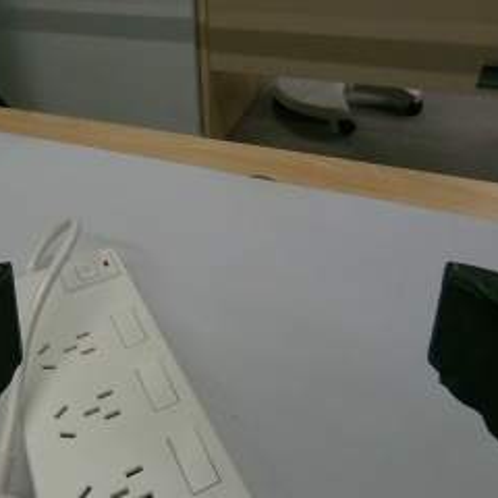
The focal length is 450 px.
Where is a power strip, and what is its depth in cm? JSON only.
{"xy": [121, 438], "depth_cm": 21.5}
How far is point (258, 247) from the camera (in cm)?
35.1
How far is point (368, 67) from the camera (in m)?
1.306
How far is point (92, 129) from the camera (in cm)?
57.7
